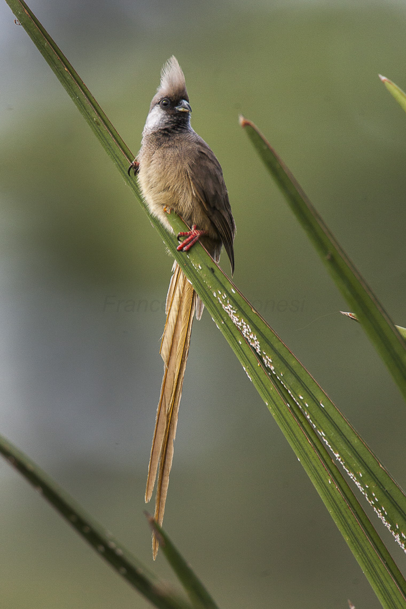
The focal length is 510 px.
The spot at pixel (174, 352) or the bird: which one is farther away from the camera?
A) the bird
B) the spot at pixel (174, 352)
A)

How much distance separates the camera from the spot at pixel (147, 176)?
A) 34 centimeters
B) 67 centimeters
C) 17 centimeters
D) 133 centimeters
A)

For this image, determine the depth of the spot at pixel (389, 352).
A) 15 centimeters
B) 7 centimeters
A)

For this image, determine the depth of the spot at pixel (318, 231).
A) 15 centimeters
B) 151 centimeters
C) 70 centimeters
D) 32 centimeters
A)

